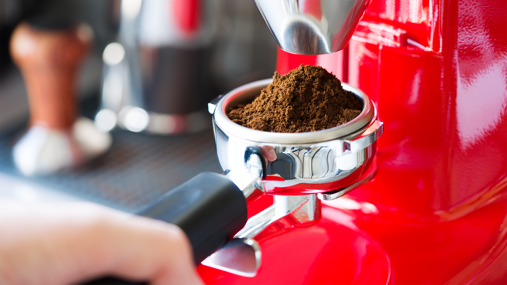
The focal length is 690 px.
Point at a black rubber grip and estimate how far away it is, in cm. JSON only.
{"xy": [197, 214], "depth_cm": 28.2}
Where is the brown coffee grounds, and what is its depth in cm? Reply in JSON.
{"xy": [299, 103], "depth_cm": 33.0}
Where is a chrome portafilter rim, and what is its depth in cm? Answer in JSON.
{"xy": [289, 137], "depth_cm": 30.0}
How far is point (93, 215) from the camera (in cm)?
25.1
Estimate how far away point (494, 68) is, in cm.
37.0
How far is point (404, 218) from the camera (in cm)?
39.7
